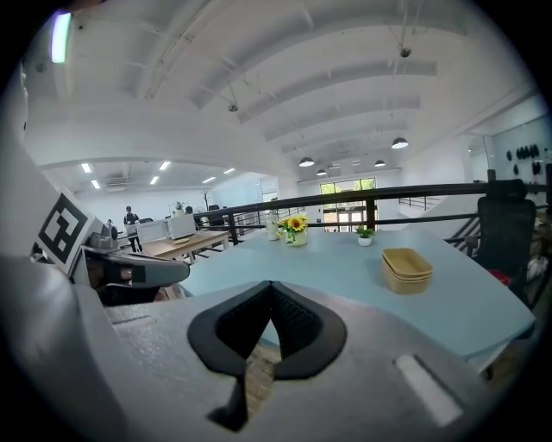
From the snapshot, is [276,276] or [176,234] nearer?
[276,276]

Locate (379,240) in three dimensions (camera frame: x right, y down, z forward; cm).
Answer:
(55.8, 11.4, 56.7)

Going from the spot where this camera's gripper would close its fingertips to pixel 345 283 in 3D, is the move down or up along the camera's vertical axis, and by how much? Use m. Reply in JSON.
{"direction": "down", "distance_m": 0.138}

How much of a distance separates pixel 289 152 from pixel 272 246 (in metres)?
5.522

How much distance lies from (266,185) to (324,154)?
3129mm

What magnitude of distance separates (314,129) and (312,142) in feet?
2.097

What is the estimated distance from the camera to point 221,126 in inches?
122.10

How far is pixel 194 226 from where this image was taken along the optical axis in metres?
1.498

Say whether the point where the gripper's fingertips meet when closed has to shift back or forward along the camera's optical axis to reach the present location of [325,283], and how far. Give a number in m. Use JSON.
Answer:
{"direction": "forward", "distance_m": 0.249}

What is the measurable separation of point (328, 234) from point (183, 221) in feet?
4.959

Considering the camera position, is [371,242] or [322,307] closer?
[322,307]

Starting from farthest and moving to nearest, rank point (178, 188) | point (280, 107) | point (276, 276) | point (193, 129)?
point (178, 188)
point (280, 107)
point (193, 129)
point (276, 276)

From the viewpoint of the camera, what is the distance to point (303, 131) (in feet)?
13.337

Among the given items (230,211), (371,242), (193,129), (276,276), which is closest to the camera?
(276,276)

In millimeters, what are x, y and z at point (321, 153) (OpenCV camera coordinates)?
(2228, -2943, 5344)

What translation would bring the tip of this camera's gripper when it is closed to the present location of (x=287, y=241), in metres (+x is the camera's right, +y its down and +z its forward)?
(0.086, 0.061, 0.543)

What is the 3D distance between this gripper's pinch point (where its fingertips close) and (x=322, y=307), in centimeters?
5.7

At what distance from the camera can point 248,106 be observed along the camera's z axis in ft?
9.653

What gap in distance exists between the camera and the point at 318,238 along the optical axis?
30.62 inches

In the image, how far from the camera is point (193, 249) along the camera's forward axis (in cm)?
109.3

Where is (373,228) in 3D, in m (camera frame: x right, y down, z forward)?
(0.737, 0.071, 0.806)

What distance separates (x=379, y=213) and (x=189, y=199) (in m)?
9.135

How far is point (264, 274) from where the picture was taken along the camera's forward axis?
468 millimetres

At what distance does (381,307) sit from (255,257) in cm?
53.6

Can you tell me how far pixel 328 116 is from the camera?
325.7 cm

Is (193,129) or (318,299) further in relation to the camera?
(193,129)

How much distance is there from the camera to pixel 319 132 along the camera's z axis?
4061mm
